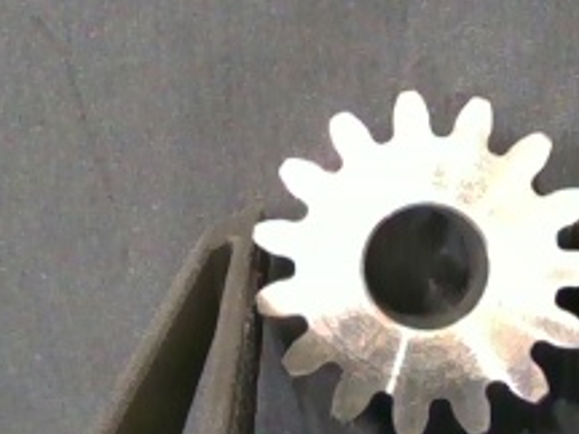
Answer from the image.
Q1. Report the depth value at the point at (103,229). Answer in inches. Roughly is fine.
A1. 5 inches.

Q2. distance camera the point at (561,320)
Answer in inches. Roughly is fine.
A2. 4 inches.

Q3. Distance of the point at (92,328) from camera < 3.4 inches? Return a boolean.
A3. False

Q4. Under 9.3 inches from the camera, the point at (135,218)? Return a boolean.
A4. True

